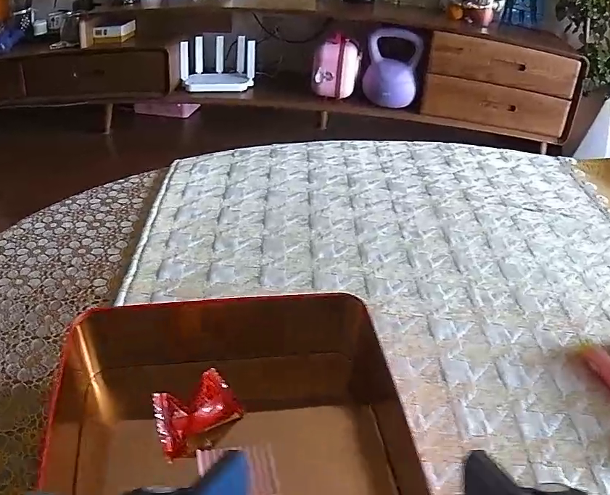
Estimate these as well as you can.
Measured from the camera, the surface at (482, 427) is 12.8 inches away.
Between the surface at (260, 193) and the surface at (43, 457), the one lying at greater depth is the surface at (260, 193).
The surface at (328, 220) appears at a camera distance of 20.6 inches.
The estimated depth of the surface at (206, 175) from the camera is 23.1 inches.
The segment joining the surface at (482, 427) and the surface at (461, 119) has a length of 60.2 inches.
